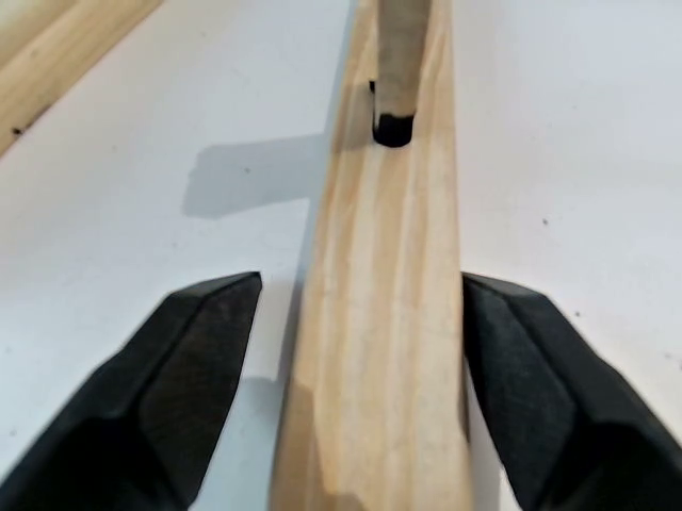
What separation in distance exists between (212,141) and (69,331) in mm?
85

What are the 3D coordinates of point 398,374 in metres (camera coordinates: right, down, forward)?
(0.013, 0.024, 0.077)

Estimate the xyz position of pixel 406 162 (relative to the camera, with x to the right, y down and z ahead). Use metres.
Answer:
(0.019, -0.034, 0.101)

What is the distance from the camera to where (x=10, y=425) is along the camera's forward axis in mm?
89

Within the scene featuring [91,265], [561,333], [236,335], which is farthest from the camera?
[91,265]

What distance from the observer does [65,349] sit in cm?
9.8

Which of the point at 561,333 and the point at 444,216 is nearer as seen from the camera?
the point at 561,333

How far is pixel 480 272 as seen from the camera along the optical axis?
105 millimetres

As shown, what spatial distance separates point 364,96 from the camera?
0.114 meters

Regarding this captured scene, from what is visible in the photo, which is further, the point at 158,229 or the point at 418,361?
the point at 158,229

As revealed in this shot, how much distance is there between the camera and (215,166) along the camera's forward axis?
4.98 inches

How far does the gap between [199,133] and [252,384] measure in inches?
4.08

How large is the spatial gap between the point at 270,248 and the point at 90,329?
60 mm

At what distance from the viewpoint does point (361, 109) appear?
112mm

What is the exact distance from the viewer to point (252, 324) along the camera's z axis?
0.302 ft

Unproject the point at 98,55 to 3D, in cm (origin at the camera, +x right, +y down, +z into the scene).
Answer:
(-11.7, -10.3, 15.2)

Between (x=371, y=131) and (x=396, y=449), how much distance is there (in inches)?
3.66

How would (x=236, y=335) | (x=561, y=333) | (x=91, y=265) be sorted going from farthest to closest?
(x=91, y=265) > (x=236, y=335) > (x=561, y=333)

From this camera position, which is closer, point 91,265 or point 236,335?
point 236,335

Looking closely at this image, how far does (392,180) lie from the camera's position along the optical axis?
9.9 cm

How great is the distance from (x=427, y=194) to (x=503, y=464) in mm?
70

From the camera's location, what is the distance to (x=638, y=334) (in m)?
0.095
